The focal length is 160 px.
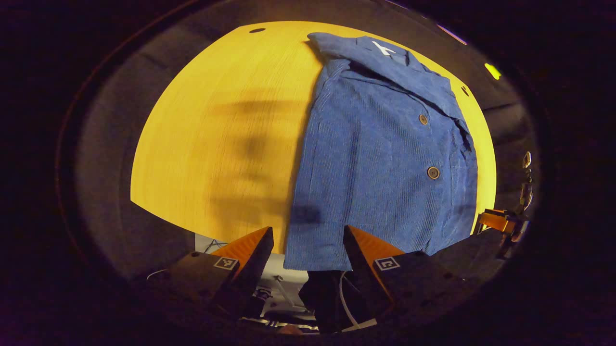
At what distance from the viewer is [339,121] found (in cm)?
21.6

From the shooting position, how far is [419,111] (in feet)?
0.677

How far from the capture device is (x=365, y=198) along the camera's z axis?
0.199 m

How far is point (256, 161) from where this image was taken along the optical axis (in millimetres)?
215

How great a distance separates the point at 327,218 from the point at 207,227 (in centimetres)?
20.0

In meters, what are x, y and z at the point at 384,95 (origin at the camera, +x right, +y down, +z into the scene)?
(0.141, -0.170, 0.221)

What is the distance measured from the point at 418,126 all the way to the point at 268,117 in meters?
0.255

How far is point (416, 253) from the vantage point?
7.4cm

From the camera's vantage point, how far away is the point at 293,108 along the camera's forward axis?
0.736 ft

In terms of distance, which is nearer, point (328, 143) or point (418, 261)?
point (418, 261)

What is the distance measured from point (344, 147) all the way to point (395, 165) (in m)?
0.085

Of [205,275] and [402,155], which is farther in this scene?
[402,155]

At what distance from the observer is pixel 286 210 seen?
0.208 m

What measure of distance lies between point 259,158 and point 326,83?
0.613ft

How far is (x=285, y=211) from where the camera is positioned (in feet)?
0.681

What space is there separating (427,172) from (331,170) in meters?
0.162

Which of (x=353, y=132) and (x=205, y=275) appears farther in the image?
(x=353, y=132)

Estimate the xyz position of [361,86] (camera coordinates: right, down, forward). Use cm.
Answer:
(10.0, -19.2, 22.7)

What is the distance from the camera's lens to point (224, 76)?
227 millimetres

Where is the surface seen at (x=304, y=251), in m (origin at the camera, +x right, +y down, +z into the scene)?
(-0.004, 0.118, 0.192)

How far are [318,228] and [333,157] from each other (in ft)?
0.370
